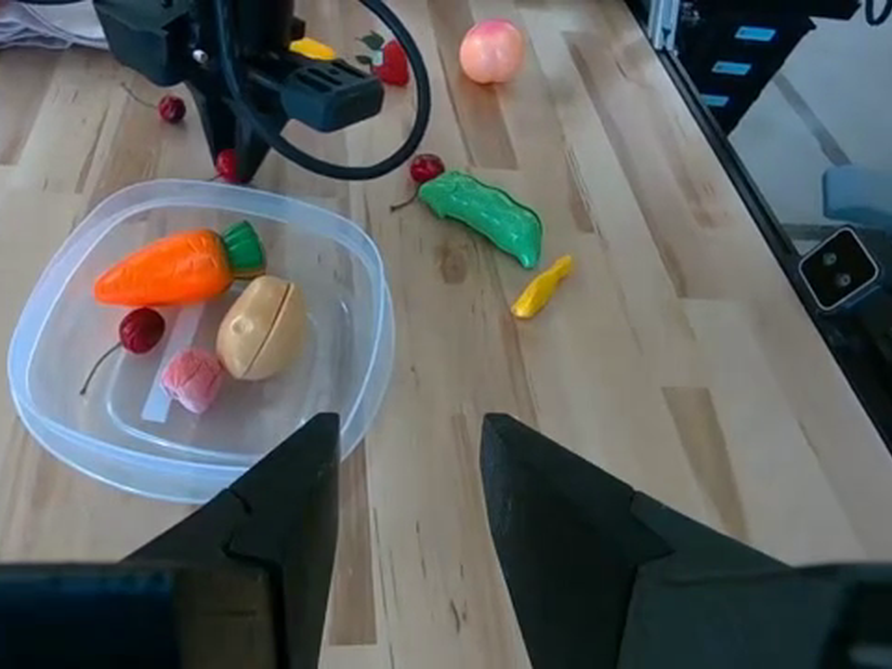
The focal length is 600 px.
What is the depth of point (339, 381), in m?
0.317
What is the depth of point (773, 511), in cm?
31.3
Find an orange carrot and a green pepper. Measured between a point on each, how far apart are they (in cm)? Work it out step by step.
Orange carrot: at (190, 262), depth: about 30.6 cm
Green pepper: at (459, 197), depth: about 39.0 cm
Offset in the image plane: about 15.9 cm
Depth offset = 39.0 - 30.6 = 8.4 cm
Distance = sqrt(offset in the image plane^2 + depth offset^2) = sqrt(15.9^2 + 8.4^2) = 18.0 cm
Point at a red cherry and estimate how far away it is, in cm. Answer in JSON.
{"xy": [170, 108], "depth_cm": 41.8}
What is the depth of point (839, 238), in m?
0.380
